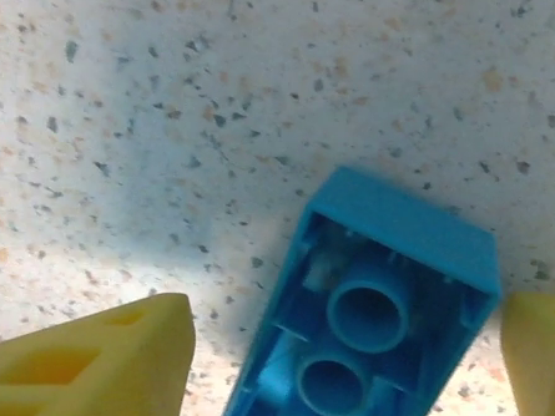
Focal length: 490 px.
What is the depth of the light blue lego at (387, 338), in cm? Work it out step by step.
True span ≈ 3.0 cm
Edge pixels: (273, 294), (454, 365)
Span in pixels = √((454 − 273)² + (365 − 294)²) = 194 px
Distance = focal length × true span ÷ span in pixels = 490 × 3.0 ÷ 194 = 7.6 cm
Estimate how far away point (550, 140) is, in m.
0.09
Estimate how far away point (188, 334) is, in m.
0.09
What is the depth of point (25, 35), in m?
0.11
